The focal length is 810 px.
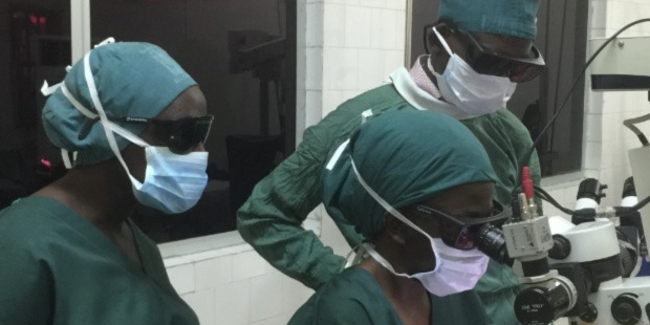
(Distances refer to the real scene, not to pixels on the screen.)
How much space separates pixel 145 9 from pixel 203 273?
844 millimetres

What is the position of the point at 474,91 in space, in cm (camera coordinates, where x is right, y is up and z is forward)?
(34, 16, 181)

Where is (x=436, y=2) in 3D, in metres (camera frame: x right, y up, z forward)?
(0.48, 0.69, 3.49)

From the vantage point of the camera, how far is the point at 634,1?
451cm

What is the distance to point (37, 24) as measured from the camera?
2257 mm

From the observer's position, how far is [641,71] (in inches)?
58.8

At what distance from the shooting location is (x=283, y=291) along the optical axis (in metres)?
2.81

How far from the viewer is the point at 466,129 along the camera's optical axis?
1.30m

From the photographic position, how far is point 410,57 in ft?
10.4

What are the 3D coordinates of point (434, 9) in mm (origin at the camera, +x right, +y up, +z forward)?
(480, 668, 3530)

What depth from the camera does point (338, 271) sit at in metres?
1.75

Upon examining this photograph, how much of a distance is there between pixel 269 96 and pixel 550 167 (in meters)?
2.03

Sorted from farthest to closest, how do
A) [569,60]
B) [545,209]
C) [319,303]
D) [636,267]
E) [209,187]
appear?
[569,60] → [545,209] → [209,187] → [636,267] → [319,303]

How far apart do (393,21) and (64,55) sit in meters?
1.20

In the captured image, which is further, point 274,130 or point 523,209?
point 274,130

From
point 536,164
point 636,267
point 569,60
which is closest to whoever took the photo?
point 636,267

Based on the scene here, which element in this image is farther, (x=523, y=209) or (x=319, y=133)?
(x=319, y=133)

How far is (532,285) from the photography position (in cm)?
131

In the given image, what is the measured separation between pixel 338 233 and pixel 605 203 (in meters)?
2.24

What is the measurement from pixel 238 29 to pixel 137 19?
1.20 ft

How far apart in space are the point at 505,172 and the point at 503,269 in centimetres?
24

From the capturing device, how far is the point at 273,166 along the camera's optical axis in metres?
2.89

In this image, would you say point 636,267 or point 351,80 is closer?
point 636,267
